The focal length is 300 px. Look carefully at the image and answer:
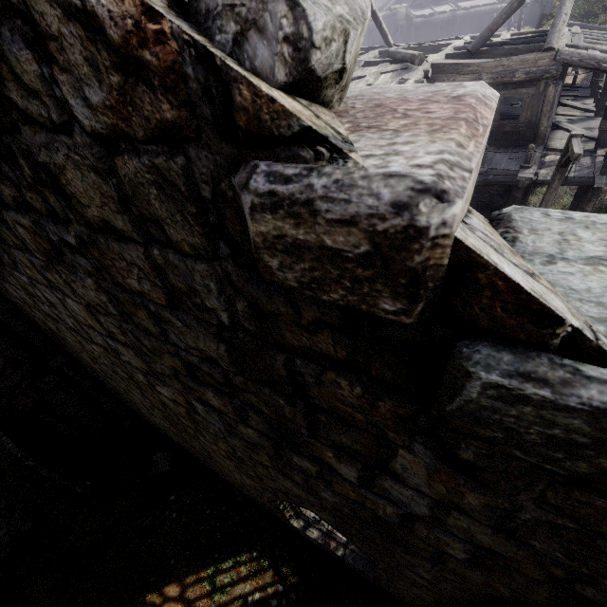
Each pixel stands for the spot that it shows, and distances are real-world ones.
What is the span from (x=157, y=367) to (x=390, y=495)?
2277 mm

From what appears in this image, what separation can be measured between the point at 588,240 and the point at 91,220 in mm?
2242

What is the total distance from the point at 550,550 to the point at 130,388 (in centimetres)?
533

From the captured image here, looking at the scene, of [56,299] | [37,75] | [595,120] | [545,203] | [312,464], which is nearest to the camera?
[37,75]

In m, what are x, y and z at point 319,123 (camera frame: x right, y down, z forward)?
(0.04, -0.48, 0.81)

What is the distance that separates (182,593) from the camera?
6.34m

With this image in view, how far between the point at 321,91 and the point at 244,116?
0.33 metres

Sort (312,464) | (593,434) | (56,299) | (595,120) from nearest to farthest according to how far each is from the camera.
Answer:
(593,434) < (312,464) < (56,299) < (595,120)

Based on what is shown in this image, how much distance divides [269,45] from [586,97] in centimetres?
2503

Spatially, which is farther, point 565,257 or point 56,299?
point 56,299

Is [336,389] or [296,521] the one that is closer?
[336,389]

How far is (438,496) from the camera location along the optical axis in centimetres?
173

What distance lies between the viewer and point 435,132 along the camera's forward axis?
0.83m

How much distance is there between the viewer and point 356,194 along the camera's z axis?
73 cm

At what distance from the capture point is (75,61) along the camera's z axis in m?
0.97

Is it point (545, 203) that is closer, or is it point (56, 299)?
point (56, 299)

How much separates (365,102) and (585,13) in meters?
30.6

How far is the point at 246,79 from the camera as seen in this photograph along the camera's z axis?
743 millimetres

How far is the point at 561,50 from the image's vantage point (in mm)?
10695

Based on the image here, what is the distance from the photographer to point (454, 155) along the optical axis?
745 millimetres

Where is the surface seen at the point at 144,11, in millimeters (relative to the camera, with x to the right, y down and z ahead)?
(-397, -730, 759)

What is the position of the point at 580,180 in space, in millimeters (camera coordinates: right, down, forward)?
(9690, -4290, 10602)

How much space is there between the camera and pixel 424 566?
291cm
